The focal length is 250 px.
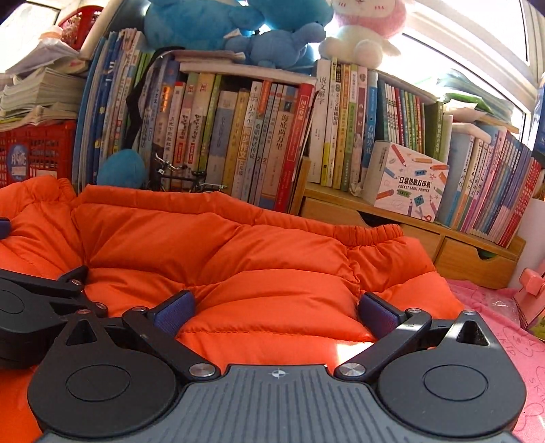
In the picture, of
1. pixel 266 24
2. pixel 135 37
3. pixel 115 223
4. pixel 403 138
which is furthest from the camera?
pixel 403 138

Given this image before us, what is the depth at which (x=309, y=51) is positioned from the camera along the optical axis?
1.129 feet

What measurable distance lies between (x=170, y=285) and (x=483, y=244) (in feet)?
1.628

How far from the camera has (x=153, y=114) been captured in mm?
323

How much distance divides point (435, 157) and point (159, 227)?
0.443 metres

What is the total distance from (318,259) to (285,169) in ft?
0.687

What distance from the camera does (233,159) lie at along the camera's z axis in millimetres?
376

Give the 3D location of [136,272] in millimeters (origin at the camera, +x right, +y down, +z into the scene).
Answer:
(-94, 25, 149)

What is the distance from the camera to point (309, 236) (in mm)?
169

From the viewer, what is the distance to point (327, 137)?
38.3 cm

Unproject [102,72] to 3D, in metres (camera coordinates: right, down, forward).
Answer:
(-0.274, -0.252, 0.264)

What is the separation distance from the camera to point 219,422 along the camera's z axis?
0.041m

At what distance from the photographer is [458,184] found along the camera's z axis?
1.161 ft

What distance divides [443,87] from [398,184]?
11.52 inches

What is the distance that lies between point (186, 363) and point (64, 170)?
1.404ft

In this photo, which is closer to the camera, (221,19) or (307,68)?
(221,19)

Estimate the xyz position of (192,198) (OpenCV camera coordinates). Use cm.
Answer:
(-6.2, -2.6, 17.7)

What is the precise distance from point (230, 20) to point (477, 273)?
605 millimetres

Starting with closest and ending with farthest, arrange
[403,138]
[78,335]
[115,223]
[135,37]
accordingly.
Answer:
[78,335], [115,223], [135,37], [403,138]

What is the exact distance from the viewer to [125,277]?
134 millimetres

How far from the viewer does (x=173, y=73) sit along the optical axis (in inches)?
12.04

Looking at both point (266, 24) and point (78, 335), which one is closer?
point (78, 335)

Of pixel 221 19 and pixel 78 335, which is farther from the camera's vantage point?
pixel 221 19
